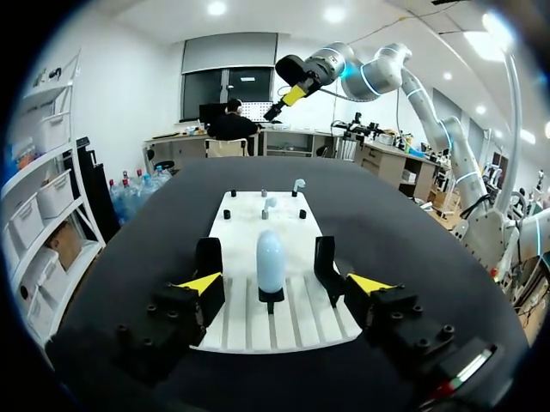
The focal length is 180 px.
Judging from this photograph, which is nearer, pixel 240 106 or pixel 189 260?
pixel 189 260

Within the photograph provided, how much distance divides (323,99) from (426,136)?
246.2cm

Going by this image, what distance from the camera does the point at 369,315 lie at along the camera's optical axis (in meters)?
0.067

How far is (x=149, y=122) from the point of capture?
1.911 m

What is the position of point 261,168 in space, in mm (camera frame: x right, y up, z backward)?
(-67, 126, -542)

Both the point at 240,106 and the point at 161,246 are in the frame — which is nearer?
the point at 161,246

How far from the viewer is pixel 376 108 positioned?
95.29 inches

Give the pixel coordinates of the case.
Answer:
(271, 262)

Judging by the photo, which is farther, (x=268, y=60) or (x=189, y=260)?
(x=268, y=60)

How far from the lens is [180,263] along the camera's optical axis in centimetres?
18.9

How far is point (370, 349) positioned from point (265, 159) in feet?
2.122

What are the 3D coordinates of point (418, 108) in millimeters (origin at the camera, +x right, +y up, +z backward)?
(532, 401, -482)

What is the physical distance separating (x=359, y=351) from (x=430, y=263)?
0.634ft

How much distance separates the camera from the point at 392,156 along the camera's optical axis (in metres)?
1.600

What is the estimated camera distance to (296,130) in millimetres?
2389

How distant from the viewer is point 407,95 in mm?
501

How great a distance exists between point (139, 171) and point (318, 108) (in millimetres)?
2648

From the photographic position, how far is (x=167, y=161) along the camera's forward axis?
6.523 ft
